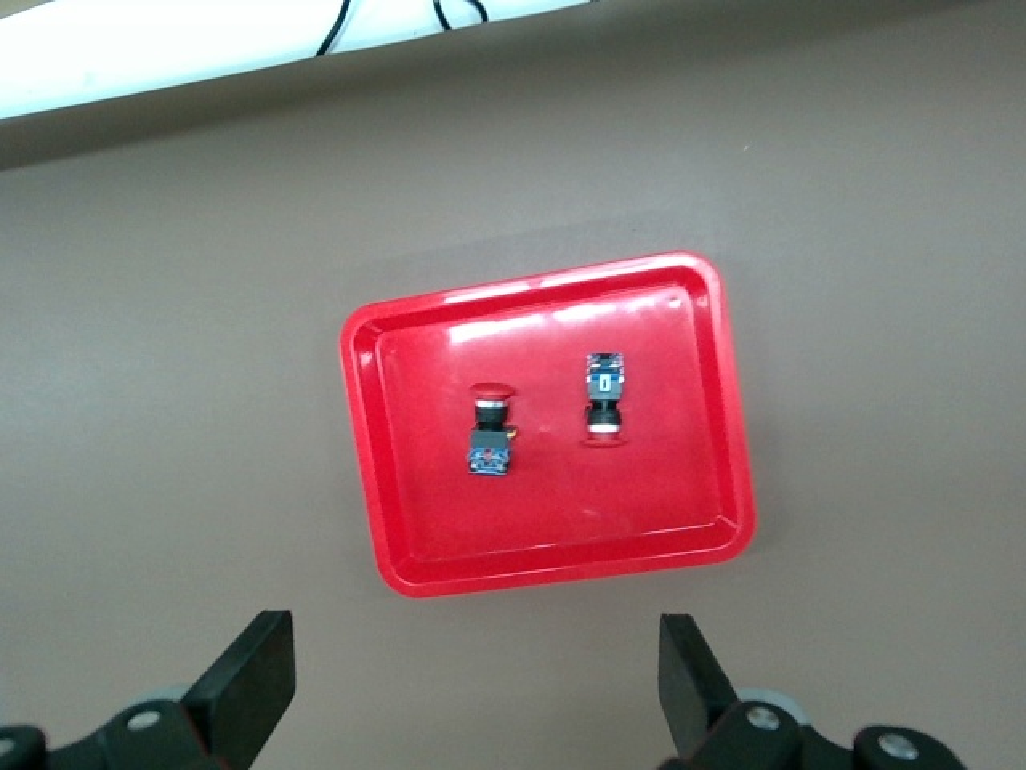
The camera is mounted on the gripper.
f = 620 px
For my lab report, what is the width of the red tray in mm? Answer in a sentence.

I'd put it at 331 millimetres.

